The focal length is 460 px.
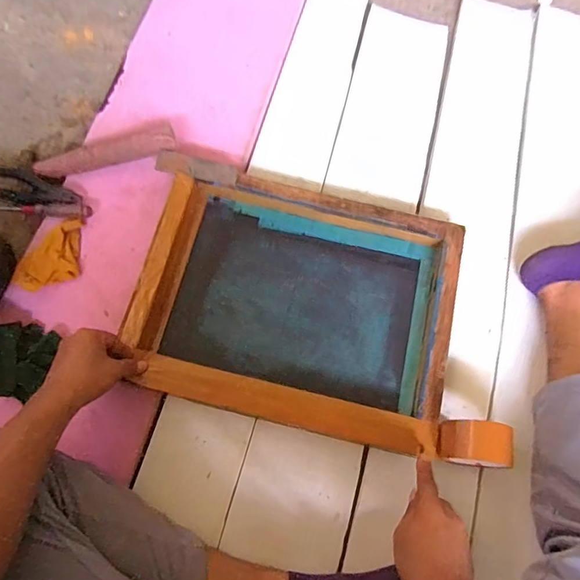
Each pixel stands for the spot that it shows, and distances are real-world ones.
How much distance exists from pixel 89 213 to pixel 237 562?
549mm

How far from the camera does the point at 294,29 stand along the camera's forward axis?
2.907 feet

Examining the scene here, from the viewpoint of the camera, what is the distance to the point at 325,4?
2.985ft

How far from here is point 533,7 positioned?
92.6cm

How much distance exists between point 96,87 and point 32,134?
0.459 ft

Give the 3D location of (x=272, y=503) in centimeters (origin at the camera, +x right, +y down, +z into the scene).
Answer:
(-2.3, 28.7, 60.1)

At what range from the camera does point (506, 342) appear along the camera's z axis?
2.237 feet

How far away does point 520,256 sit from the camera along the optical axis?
2.389 feet

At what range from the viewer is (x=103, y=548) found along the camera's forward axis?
477 mm

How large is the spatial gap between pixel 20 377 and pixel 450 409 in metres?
0.615

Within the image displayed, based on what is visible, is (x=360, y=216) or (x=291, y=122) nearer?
(x=360, y=216)

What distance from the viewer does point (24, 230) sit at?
71.8 centimetres

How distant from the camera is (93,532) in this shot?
1.566 ft

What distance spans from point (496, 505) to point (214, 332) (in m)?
0.458

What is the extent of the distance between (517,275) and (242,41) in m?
0.624

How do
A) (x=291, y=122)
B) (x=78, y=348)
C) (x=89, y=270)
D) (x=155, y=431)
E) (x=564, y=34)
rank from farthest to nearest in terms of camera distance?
(x=564, y=34), (x=291, y=122), (x=89, y=270), (x=155, y=431), (x=78, y=348)

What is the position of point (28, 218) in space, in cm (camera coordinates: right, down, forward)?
(-40.3, -10.9, 72.4)

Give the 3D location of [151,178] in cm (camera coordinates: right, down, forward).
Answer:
(-21.6, -17.2, 73.8)

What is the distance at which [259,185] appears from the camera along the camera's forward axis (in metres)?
0.741

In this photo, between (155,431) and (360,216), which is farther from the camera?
(360,216)

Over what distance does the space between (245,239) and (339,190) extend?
178mm

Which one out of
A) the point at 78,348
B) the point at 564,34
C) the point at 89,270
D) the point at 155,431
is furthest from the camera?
the point at 564,34

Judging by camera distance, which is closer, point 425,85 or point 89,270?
point 89,270
